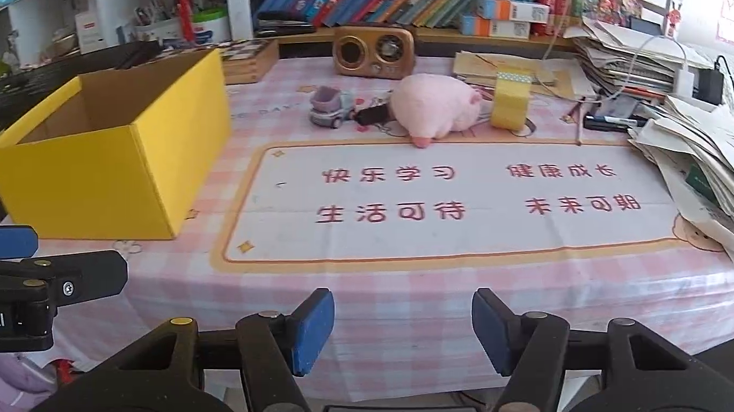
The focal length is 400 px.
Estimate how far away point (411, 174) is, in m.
0.420
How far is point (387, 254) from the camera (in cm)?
32.7
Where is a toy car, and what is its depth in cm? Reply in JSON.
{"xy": [330, 105], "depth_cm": 48.6}
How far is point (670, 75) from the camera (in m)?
0.588
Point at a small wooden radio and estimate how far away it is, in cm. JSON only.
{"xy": [363, 49], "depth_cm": 62.5}
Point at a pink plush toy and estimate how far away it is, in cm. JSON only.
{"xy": [431, 105], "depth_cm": 44.3}
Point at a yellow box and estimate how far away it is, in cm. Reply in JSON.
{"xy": [113, 158], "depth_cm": 26.9}
